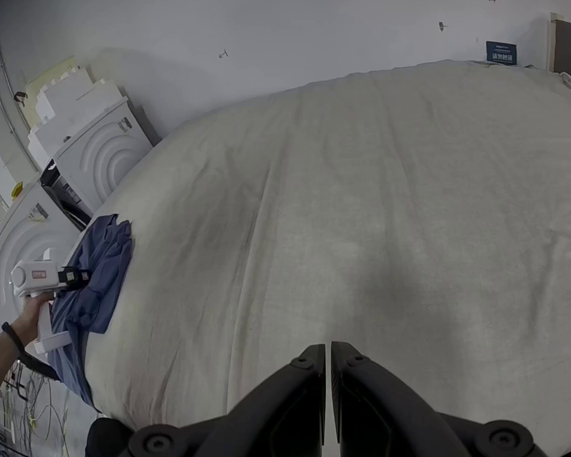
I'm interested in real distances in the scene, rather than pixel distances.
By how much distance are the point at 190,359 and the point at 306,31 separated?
115.0cm

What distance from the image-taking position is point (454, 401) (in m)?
0.120

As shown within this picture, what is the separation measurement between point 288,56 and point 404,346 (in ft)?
3.745

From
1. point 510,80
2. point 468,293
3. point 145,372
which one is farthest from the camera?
point 510,80

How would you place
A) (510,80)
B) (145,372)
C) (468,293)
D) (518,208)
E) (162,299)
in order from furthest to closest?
(510,80), (162,299), (145,372), (518,208), (468,293)

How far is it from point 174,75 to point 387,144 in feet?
4.056

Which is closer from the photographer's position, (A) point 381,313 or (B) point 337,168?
(A) point 381,313

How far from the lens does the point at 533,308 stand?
128mm

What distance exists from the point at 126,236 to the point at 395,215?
523 mm

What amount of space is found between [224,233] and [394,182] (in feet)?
0.844

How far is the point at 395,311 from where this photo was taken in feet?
0.632

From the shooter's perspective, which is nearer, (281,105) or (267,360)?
(267,360)

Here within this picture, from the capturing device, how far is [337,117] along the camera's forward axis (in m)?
0.503

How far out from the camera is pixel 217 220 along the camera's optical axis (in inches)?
15.25

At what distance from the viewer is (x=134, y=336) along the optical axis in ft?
0.968

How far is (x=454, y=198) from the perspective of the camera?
24.4cm

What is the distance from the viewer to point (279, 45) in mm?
868

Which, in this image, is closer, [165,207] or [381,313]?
[381,313]

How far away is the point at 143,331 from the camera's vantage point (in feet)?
0.965

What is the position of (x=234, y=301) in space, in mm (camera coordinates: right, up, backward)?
(-61, -84, -269)

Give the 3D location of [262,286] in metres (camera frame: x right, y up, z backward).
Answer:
(-0.028, -0.065, -0.269)

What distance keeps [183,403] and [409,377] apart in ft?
0.774

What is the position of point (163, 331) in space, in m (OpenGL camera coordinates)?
(-0.170, -0.133, -0.281)
